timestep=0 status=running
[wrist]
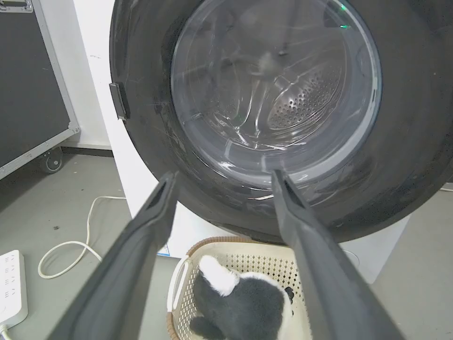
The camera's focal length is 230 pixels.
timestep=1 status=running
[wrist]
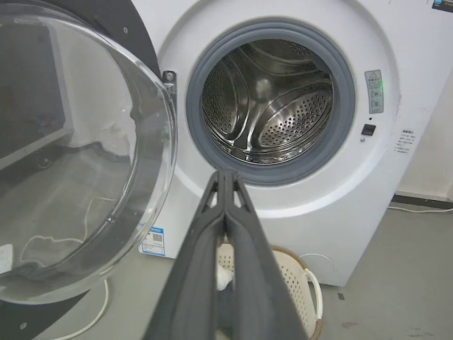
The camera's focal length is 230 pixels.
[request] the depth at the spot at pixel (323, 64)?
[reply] 42.2 centimeters.
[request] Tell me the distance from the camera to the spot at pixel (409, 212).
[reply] 103.4 centimeters.
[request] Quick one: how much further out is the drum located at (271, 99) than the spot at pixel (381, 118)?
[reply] 37.4 centimeters.
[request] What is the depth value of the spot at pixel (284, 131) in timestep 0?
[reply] 42.8 centimeters.
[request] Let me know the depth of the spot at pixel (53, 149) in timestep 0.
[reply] 110.2 centimeters.
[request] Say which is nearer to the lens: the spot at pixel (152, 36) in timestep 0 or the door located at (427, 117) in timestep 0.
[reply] The door located at (427, 117) in timestep 0.
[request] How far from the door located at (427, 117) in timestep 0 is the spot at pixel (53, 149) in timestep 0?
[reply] 136.4 centimeters.
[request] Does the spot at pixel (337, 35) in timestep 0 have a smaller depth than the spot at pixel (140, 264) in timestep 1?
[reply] Yes.
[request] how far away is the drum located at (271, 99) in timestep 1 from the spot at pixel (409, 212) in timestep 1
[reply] 85.5 centimeters.
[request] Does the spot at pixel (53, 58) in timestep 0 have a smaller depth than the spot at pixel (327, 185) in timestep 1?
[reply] No.
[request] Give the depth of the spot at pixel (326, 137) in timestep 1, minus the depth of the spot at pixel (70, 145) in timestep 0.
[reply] -76.3 centimeters.
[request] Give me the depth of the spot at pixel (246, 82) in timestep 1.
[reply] 78.7 centimeters.
